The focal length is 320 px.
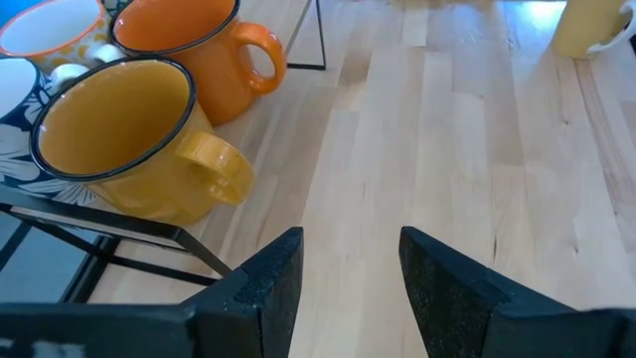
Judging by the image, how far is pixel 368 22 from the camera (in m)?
0.634

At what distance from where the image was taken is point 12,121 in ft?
0.660

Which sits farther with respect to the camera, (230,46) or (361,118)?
(361,118)

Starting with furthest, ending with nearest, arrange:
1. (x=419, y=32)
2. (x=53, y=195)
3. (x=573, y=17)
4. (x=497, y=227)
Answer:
(x=419, y=32) > (x=573, y=17) > (x=497, y=227) > (x=53, y=195)

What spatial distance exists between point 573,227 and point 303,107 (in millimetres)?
403

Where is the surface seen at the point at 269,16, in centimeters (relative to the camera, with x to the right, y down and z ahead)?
(-6.7, -21.9, 42.1)

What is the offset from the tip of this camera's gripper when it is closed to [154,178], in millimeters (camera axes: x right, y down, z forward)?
(-115, -22, 93)

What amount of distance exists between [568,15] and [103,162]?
65.4 cm

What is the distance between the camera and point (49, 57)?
0.775ft

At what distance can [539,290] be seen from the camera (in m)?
0.347

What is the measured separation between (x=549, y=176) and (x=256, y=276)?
46.9 centimetres

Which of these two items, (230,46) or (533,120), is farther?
(533,120)

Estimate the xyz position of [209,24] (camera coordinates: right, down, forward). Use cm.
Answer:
(-10.9, -15.4, 31.1)

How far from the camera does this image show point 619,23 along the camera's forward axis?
1.496 ft

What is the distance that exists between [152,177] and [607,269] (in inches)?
18.05

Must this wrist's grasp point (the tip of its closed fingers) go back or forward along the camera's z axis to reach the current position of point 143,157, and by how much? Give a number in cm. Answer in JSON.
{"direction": "forward", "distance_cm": 7.5}

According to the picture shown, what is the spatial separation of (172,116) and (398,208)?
0.284m

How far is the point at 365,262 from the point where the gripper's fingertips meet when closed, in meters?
0.288

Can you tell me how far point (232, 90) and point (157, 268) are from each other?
0.255 meters

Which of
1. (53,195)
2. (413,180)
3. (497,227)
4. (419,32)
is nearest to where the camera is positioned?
(53,195)

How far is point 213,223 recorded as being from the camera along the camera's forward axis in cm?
43.4

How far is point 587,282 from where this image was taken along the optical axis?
34.6cm

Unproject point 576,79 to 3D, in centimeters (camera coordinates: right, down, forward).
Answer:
(40.3, -16.3, 50.0)

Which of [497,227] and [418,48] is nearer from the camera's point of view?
[497,227]

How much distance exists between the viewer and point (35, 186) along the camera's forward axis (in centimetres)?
24.3

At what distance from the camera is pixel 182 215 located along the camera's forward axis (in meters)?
0.251

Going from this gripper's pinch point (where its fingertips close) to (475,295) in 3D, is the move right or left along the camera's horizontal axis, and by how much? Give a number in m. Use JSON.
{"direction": "right", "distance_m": 0.020}
